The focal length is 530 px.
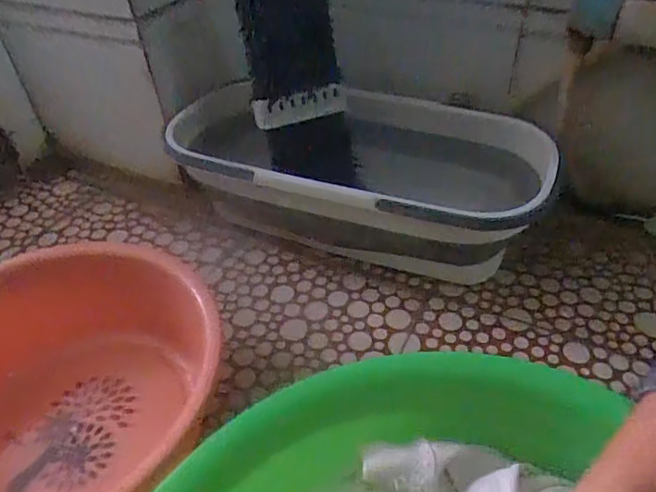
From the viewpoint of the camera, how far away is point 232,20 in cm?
70.7

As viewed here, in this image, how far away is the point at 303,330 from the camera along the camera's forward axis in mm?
695

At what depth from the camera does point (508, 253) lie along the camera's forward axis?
75.7 cm

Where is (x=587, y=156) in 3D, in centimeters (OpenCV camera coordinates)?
(35.6, -12.3, 71.2)

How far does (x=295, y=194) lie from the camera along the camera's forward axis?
0.676m

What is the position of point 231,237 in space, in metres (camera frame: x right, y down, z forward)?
(-0.147, -0.014, 0.828)

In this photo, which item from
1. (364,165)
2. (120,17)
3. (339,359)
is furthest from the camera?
(364,165)

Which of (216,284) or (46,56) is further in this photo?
(46,56)

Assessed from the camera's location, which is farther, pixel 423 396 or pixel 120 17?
pixel 120 17

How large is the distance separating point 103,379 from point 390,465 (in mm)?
400

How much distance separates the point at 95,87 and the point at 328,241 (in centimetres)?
47.2

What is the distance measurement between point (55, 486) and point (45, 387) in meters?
0.124

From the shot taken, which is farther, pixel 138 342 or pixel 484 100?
pixel 484 100

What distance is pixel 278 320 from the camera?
716 mm

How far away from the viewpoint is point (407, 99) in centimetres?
74.9

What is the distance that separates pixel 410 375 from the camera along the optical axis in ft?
1.425

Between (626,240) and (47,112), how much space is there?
977 mm

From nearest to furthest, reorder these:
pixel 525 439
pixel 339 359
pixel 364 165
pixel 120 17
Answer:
pixel 525 439 < pixel 339 359 < pixel 120 17 < pixel 364 165

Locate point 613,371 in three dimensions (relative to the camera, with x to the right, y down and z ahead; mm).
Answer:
(340, 149, 614)

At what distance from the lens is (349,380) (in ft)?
1.412

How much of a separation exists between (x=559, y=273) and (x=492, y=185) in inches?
6.70

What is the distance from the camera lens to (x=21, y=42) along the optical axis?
883 millimetres

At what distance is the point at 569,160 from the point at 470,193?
0.535 feet
